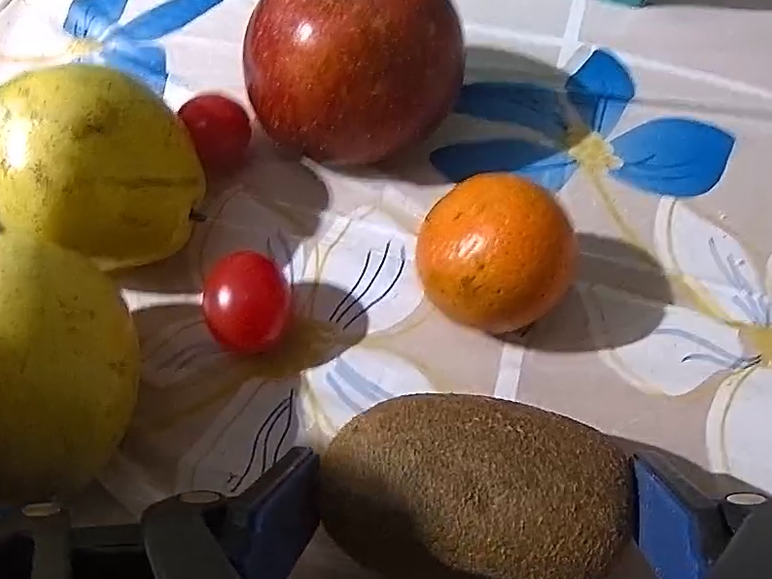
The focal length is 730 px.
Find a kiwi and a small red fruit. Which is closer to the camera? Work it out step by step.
Kiwi: at (452, 494), depth: about 12.4 cm
Small red fruit: at (247, 306), depth: about 17.9 cm
Compare the depths: 12.4 < 17.9
Answer: kiwi
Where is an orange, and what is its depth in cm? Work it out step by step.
Position in the image: (496, 244)
Edge pixels: (440, 309), (553, 197)
Apparent size = sqrt((553 - 440)^2 + (309 - 197)^2) = 159 px
Physical size: about 4.0 cm
Distance from the camera = focal length * physical size / apparent size = 730 * 4.0 / 159 = 18.4 cm
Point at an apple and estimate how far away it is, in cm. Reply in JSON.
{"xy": [355, 51], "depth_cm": 19.2}
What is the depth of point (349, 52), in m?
0.192
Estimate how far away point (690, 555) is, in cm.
9.7
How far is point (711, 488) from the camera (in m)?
0.177
